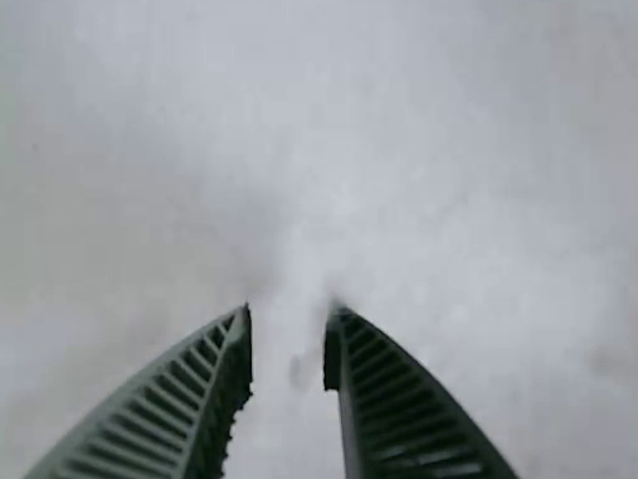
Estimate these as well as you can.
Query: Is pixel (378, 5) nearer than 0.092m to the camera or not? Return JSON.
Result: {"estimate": false}
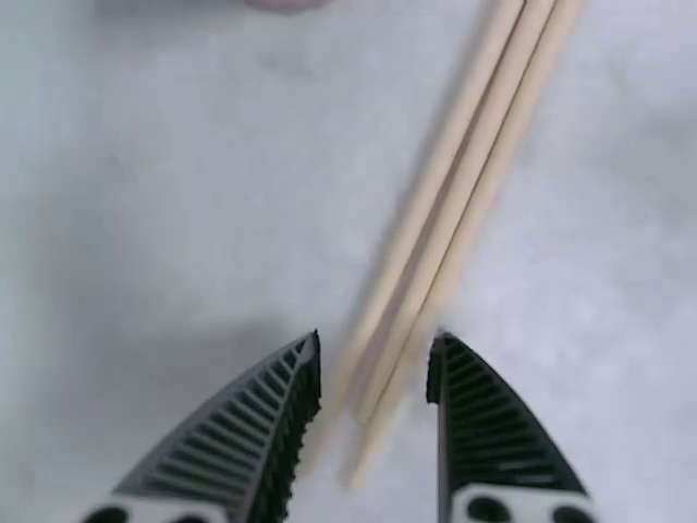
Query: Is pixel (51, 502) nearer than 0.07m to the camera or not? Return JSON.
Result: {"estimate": false}
